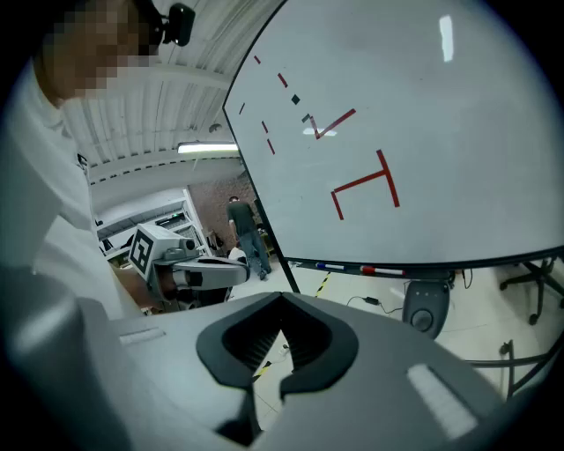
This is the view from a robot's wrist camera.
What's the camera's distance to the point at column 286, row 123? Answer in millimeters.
About 347 millimeters.
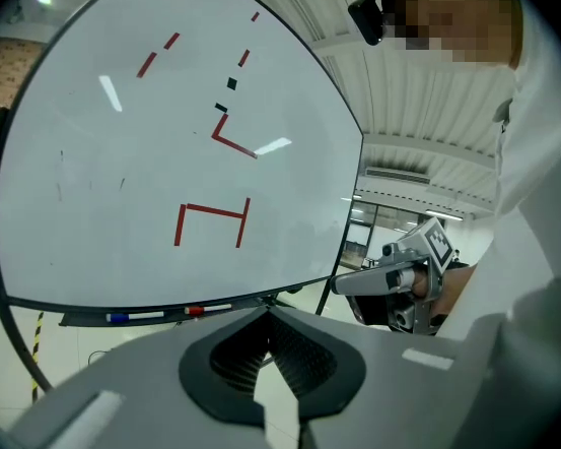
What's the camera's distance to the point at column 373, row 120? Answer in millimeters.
About 1958 millimeters.
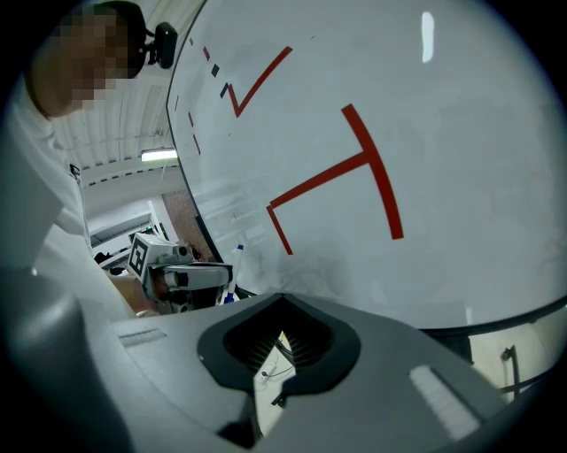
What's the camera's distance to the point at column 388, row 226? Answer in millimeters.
About 103 millimeters.
